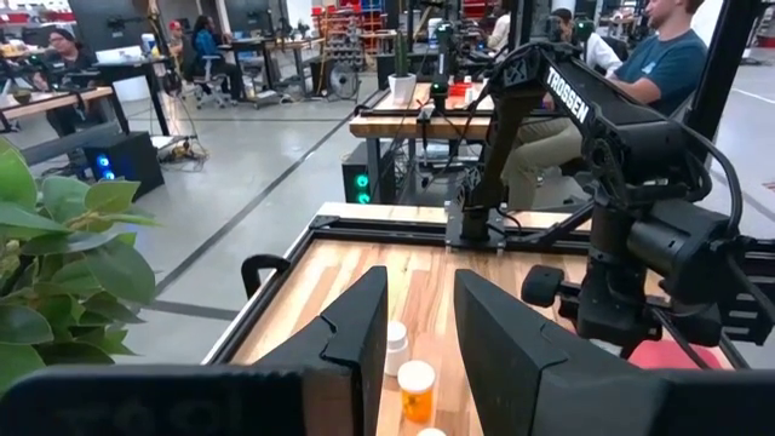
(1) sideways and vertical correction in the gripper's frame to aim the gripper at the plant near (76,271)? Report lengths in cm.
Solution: 16cm to the left, 3cm down.
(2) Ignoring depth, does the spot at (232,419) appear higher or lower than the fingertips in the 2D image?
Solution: Lower.
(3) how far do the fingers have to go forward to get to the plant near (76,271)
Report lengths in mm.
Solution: 74mm.
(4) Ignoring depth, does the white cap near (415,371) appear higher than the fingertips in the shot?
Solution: No.
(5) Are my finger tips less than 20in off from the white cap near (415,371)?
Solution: Yes.
